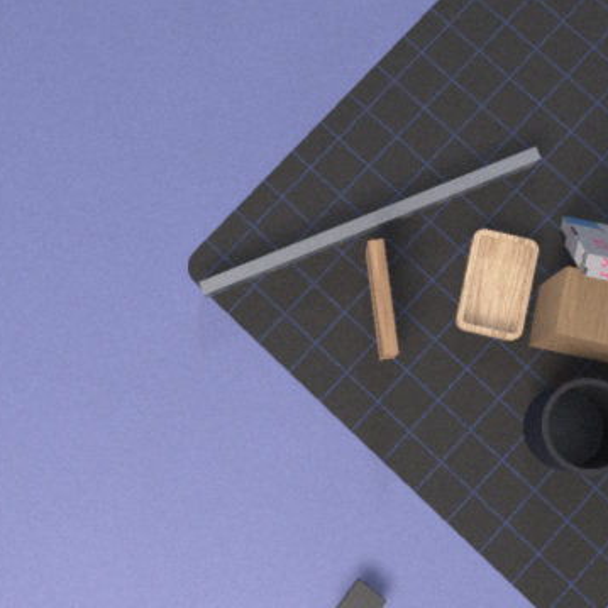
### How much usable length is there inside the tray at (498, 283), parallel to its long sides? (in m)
About 0.061m.

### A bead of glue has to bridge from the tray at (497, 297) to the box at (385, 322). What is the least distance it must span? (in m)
About 0.045m.

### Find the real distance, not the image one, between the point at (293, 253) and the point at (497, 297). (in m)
About 0.141m.

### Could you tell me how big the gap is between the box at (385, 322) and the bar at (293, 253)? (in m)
About 0.012m.

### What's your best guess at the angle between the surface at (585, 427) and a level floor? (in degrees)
About 0°.

